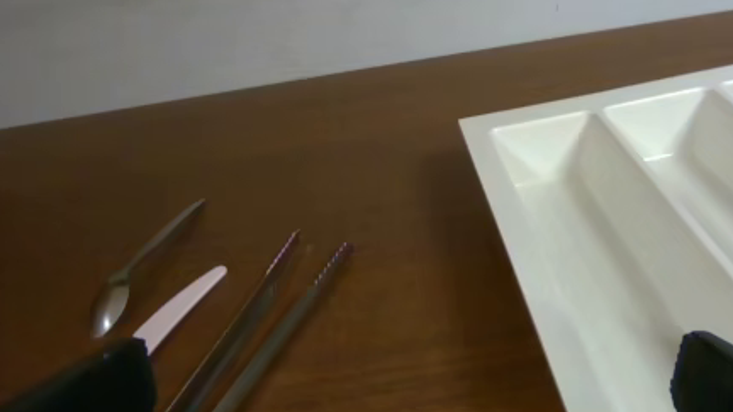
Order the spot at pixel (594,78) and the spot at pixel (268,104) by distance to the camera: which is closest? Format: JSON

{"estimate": "spot at pixel (594,78)"}

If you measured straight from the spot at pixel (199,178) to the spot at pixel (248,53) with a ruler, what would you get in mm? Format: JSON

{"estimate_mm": 185}

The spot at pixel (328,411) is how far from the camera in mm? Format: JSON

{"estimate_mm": 287}

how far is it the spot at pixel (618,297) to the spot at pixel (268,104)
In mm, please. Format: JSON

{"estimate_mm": 414}

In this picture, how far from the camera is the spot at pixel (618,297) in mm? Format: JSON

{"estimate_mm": 301}

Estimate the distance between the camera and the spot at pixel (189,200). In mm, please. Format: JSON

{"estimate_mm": 474}

